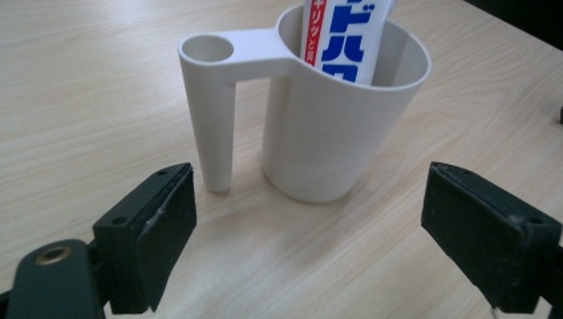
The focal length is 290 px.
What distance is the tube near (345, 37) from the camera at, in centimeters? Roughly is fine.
14 centimeters
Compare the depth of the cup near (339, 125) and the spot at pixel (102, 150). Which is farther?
The spot at pixel (102, 150)
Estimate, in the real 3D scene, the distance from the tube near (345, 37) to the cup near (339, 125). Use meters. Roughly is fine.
0.04 meters
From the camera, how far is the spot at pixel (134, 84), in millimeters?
236 millimeters
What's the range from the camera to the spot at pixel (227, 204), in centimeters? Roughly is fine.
18 centimeters
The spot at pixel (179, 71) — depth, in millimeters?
255 millimeters
